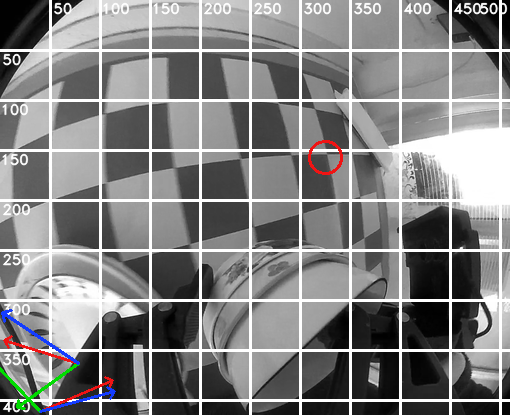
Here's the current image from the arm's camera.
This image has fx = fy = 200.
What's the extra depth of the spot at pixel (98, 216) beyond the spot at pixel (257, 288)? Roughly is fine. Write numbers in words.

seven centimetres

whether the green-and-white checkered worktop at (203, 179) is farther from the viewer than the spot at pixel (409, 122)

no

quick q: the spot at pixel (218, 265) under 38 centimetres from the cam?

yes

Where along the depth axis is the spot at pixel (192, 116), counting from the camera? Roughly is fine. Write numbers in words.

nineteen centimetres

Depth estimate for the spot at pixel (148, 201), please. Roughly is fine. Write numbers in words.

seventeen centimetres

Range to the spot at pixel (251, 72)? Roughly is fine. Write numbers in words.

twenty-three centimetres

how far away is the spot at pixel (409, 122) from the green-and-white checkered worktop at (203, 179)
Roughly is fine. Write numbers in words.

fifty centimetres

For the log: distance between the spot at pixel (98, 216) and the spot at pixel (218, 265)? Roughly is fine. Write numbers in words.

fourteen centimetres

